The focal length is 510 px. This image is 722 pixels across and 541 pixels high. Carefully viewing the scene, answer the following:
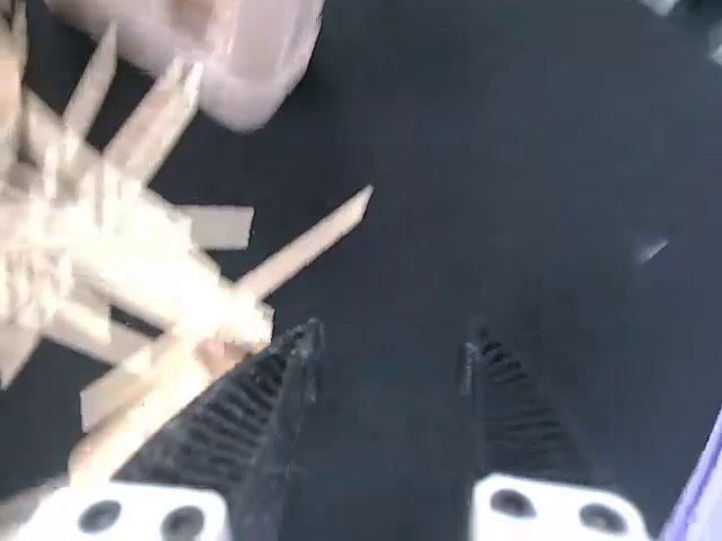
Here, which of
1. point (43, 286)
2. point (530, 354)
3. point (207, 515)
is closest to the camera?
point (207, 515)

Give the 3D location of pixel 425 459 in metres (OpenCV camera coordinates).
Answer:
(0.045, 0.123, 0.323)

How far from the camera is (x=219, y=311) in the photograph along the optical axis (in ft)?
0.959

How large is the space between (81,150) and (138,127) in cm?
3.1

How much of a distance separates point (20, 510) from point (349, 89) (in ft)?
0.970

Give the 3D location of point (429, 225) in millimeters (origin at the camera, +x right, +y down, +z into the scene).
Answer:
(47, -24, 324)

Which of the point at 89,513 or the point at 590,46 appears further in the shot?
the point at 590,46

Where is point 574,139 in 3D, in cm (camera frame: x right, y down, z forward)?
(14.9, -8.4, 34.9)

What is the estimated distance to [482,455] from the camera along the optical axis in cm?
8.6

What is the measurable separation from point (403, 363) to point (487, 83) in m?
0.188

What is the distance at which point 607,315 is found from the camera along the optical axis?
35.6 cm

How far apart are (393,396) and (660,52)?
1.011 ft

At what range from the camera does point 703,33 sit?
0.378m

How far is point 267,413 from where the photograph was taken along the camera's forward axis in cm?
10.0

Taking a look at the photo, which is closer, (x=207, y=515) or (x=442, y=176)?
(x=207, y=515)

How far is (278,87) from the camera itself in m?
0.298

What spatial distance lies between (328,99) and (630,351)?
0.268m

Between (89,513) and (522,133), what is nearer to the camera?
(89,513)

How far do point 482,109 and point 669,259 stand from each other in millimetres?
176

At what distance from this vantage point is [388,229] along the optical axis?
0.317 metres

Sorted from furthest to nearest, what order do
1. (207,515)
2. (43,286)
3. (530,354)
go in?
(530,354) > (43,286) > (207,515)

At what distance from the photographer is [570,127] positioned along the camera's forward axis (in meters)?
0.348

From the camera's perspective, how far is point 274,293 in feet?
0.984
